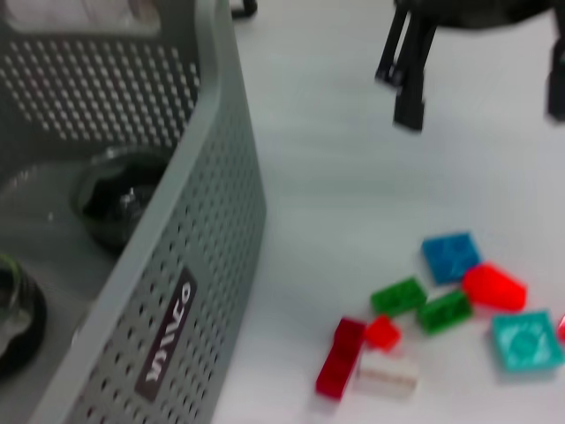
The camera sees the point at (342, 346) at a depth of 0.32 m.
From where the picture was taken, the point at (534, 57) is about 0.48 m away.
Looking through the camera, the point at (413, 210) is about 0.39 m away.
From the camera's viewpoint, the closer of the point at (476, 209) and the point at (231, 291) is the point at (231, 291).
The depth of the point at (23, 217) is 0.43 m.
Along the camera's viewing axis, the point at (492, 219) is 0.37 m out.
